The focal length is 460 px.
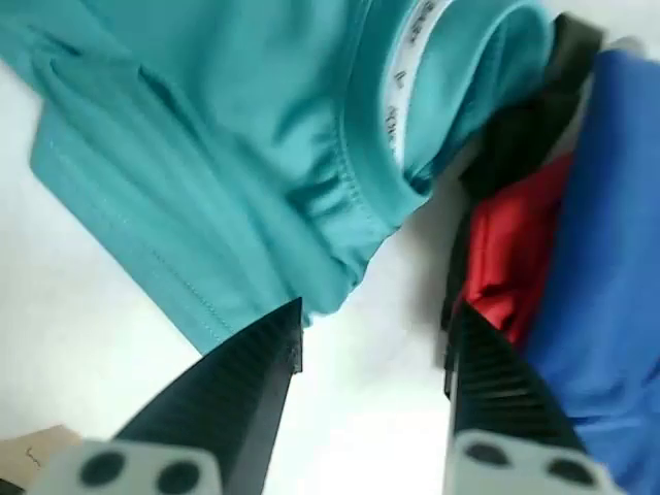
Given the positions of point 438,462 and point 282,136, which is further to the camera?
point 438,462

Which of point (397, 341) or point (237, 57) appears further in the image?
point (397, 341)

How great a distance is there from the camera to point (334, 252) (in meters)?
0.198

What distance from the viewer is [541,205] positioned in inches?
5.85

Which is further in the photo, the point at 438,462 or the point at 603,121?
the point at 438,462

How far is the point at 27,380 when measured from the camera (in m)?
0.201

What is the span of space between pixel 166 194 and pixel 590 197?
0.150 m

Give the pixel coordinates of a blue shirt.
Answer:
[607, 237]

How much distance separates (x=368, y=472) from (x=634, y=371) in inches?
5.46

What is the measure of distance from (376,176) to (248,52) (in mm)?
66

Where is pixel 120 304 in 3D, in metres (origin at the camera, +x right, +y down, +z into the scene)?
(-0.093, 0.024, 0.196)

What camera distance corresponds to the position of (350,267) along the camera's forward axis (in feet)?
0.658

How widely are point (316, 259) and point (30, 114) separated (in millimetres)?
121

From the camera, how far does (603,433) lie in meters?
0.146

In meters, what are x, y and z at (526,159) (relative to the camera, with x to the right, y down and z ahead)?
(0.068, -0.032, 0.170)

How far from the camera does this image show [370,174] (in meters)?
0.180

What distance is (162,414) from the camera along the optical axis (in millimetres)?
87

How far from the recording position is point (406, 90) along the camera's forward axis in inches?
6.38
